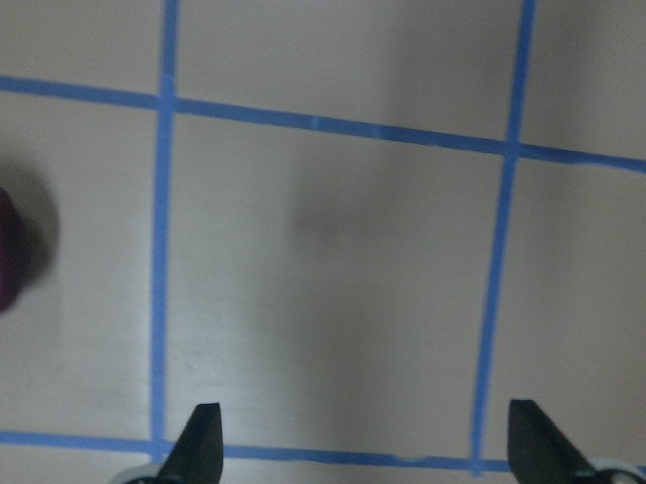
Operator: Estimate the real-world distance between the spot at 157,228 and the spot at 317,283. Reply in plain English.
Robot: Straight-line distance, the spot at 157,228 to the spot at 317,283: 11.7 centimetres.
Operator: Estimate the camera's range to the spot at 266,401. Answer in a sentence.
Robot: The range from the camera to the spot at 266,401 is 34.2 centimetres.
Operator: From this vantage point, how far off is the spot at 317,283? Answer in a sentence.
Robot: Looking through the camera, the spot at 317,283 is about 33.4 centimetres away.
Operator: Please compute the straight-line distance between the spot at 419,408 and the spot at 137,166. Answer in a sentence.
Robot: In the real scene, the spot at 419,408 and the spot at 137,166 are separated by 26.6 centimetres, point to point.
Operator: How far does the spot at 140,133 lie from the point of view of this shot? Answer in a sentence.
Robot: The spot at 140,133 lies at roughly 31.2 centimetres from the camera.
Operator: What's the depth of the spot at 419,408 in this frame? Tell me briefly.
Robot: The spot at 419,408 is at a depth of 35.1 centimetres.
